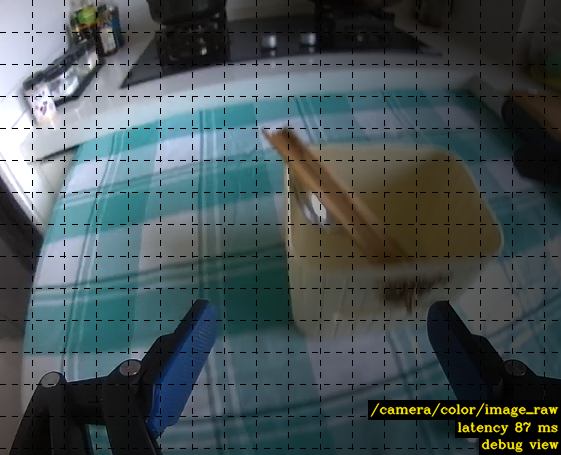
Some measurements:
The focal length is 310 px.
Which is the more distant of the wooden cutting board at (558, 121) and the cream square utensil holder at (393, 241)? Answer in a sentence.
Between the wooden cutting board at (558, 121) and the cream square utensil holder at (393, 241), the object deeper in the scene is the wooden cutting board.
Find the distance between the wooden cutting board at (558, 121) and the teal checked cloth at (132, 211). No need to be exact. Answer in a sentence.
As the crow flies, the wooden cutting board at (558, 121) to the teal checked cloth at (132, 211) is 759 millimeters.
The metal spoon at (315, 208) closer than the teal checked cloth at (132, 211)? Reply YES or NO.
YES
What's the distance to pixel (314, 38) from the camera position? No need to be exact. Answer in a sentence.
The distance from the camera to pixel (314, 38) is 592 millimeters.
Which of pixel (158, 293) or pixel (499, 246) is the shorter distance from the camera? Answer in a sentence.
Checking pixel (158, 293) against pixel (499, 246), the one with less depth is pixel (499, 246).
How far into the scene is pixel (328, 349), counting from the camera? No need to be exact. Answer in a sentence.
Along the camera's viewing axis, pixel (328, 349) is 271 millimeters out.
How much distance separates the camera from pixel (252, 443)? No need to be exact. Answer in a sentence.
The camera is separated from pixel (252, 443) by 219 millimeters.
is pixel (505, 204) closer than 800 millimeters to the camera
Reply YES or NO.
YES
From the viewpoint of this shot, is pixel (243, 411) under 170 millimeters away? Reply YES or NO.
NO
